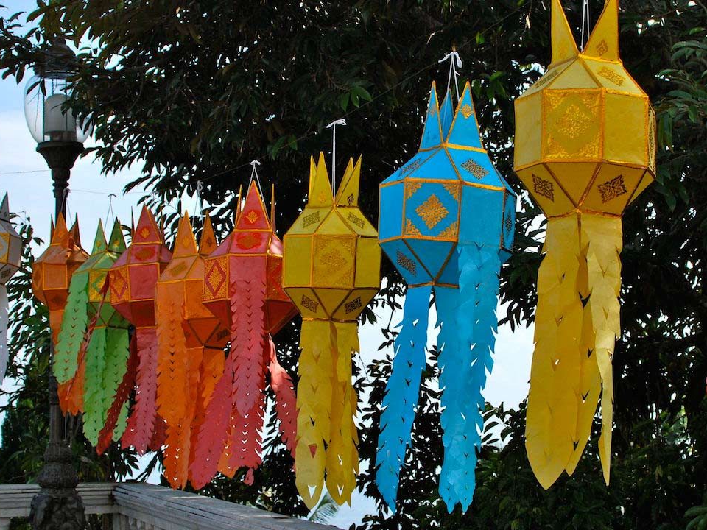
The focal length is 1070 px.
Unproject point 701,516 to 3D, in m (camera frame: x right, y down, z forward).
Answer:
(1.44, 1.04, 4.36)

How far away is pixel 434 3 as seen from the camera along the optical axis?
6339mm

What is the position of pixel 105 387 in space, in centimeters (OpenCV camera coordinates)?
(-134, 66, 580)

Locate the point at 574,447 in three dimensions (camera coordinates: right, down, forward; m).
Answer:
(0.63, 0.52, 3.04)

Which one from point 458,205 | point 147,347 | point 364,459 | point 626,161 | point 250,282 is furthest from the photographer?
point 364,459

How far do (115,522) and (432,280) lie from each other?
3.46 metres

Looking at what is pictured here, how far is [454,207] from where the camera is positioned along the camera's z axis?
3670 millimetres

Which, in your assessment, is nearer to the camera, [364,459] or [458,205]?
[458,205]

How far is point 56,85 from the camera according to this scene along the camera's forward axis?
271 inches

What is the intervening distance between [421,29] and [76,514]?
11.3 ft

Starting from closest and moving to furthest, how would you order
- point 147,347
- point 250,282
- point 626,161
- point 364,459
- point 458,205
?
point 626,161 → point 458,205 → point 250,282 → point 147,347 → point 364,459

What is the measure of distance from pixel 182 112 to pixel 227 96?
0.63 meters

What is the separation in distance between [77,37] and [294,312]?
2840 mm

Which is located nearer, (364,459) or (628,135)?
(628,135)

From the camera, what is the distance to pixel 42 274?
6273 millimetres

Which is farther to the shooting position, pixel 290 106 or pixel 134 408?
pixel 290 106

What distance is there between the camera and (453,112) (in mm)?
4165

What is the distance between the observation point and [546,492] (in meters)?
5.18

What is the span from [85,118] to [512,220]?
402 cm

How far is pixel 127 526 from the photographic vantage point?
6347 mm

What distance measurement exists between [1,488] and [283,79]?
112 inches

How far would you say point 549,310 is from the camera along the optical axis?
3.05m

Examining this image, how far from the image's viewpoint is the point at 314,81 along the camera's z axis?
6.08 m
